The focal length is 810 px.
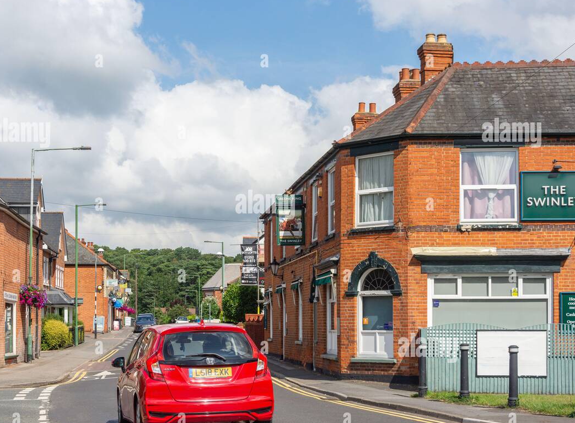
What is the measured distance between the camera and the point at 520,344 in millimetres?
18603

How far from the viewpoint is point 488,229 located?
865 inches

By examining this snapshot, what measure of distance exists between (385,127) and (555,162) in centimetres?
476

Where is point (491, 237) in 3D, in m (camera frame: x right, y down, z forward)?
(5.49, 0.72, 21.98)

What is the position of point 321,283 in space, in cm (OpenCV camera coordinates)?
(101, 215, 2434)

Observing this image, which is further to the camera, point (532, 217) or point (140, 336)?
point (532, 217)

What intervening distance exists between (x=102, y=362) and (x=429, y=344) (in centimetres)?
2053

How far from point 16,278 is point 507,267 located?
848 inches

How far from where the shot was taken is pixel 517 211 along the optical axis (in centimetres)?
2205

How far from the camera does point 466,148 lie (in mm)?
22204

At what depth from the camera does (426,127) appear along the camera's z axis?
2225 centimetres

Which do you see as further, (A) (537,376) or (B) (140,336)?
(A) (537,376)

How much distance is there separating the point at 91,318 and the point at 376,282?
59.9 metres

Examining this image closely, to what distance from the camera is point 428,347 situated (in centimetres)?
1934

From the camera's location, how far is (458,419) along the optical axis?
44.7 ft

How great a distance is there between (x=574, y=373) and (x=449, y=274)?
433 cm

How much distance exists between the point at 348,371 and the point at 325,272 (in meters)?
3.19

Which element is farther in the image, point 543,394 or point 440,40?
point 440,40

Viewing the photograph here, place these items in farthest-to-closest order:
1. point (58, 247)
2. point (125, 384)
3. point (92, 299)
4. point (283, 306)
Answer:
point (92, 299)
point (58, 247)
point (283, 306)
point (125, 384)

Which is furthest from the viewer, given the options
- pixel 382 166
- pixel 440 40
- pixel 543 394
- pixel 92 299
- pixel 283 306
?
pixel 92 299

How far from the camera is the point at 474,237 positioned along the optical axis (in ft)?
72.1

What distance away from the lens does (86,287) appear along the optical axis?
7889 centimetres

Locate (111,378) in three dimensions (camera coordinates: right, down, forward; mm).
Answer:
(-5754, 5431, 26168)
